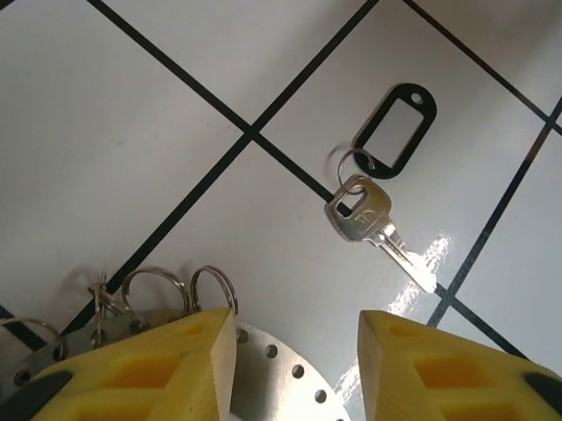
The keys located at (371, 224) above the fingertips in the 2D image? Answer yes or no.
Yes.
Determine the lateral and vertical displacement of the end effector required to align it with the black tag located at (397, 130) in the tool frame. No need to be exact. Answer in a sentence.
To center the black tag located at (397, 130) on the tool axis, the gripper moves 4cm to the right and 1cm up.
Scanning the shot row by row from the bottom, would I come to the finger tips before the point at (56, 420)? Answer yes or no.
No.
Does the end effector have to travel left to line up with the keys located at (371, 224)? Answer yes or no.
no
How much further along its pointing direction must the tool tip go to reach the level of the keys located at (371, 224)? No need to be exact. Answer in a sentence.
The along-axis distance from the fingertips to the keys located at (371, 224) works out to 7cm.
